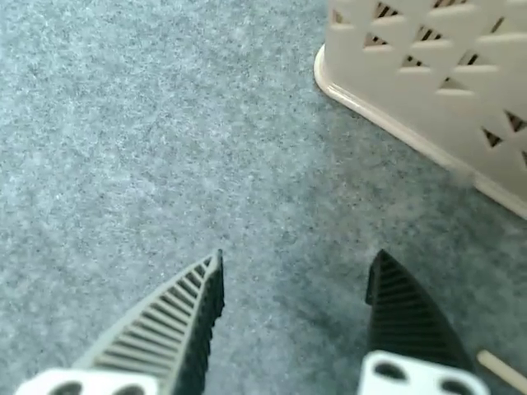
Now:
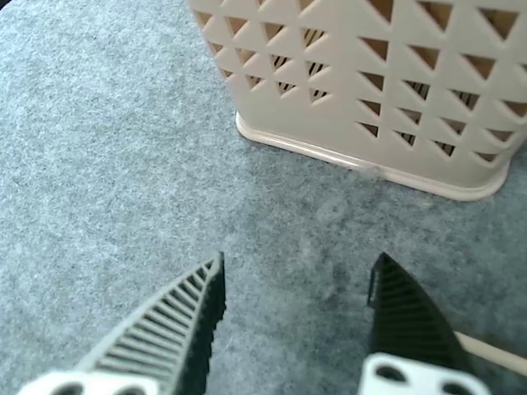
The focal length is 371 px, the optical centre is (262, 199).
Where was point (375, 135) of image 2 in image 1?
[491, 145]
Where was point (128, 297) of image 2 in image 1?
[163, 246]
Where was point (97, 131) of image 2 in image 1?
[139, 30]
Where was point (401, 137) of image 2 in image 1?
[523, 157]
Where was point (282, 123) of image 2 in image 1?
[380, 94]
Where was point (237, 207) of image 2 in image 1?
[298, 174]
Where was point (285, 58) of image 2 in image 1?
[438, 36]
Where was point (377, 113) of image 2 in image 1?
[514, 130]
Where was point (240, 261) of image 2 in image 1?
[293, 237]
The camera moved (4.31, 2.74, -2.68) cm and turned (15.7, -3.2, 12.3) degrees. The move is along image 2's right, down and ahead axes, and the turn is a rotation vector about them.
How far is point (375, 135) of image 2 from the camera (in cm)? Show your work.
In image 1: (491, 145)
Lens distortion: small
Without the rotation = (491, 145) rotated by (-15.7, 3.2, -12.3) degrees = (509, 196)
Shift in x = 509 - 375 = 134 px
Pixels from centre = 509 - 262 = 247 px
Depth = (focal length * move right - pixels from centre * move ahead) / shift = (371 * 4.31 - 247 * (-2.68)) / 134 = (1599.01 - (-661.96)) / 134 = 2260.97 / 134 = 16.9 cm
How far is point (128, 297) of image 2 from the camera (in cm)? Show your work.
In image 1: (163, 246)
Lens distortion: small
Without the rotation = (163, 246) rotated by (-15.7, 3.2, -12.3) degrees = (202, 374)
Shift in y = 374 - 297 = 77 px
Pixels from centre = 374 - 199 = 175 px
Depth = (focal length * move down - pixels from centre * move ahead) / shift = (371 * 2.74 - 175 * (-2.68)) / 77 = (1016.54 - (-469)) / 77 = 1485.54 / 77 = 19.3 cm
